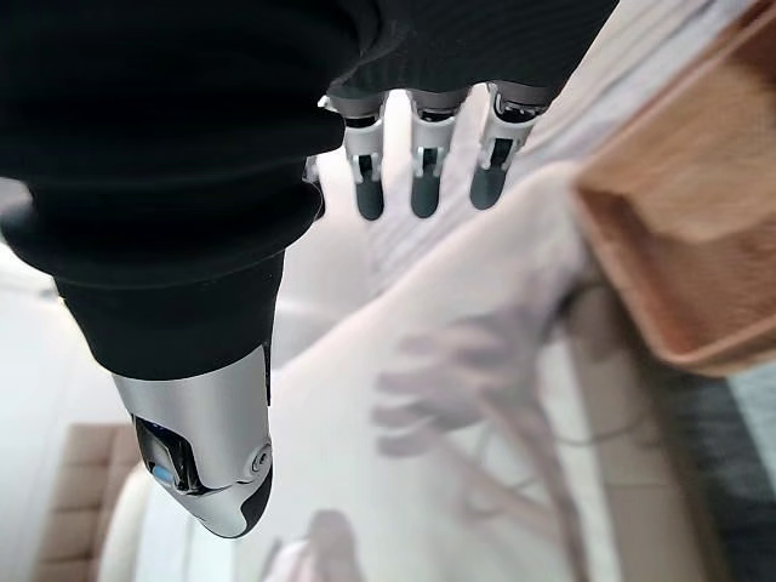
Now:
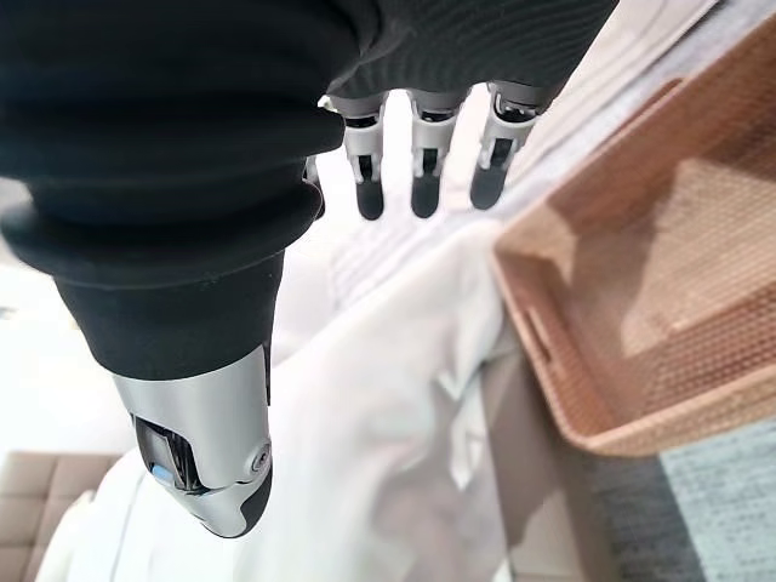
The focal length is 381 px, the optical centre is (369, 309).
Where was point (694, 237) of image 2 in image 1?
out of view
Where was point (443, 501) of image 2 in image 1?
[541, 425]
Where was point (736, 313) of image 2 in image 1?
out of view
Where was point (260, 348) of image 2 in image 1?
on the gripper
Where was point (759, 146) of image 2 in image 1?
out of view
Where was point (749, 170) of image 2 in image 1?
out of view
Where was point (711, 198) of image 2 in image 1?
out of view
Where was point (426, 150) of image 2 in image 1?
on the gripper
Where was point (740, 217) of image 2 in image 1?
out of view
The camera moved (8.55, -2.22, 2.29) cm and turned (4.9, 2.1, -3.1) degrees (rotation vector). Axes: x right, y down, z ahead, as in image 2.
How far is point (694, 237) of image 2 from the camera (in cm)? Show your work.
Same point in image 1: out of view, so can't triangulate
Depth ~ 38.5 cm
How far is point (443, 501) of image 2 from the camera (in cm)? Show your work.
Same point in image 1: (541, 425)
Lens distortion: small
Corrected for the turn = (541, 425) rotated by (-4.9, -2.1, 3.1) degrees = (522, 469)
Parallax in x = 522 - 443 = 79 px
Pixels from centre = 522 - 369 = 153 px
Depth = (focal length * move right - pixels from centre * move ahead) / parallax = (381 * 8.55 - 153 * 2.29) / 79 = (3257.55 - 350.37) / 79 = 2907.18 / 79 = 36.8 cm
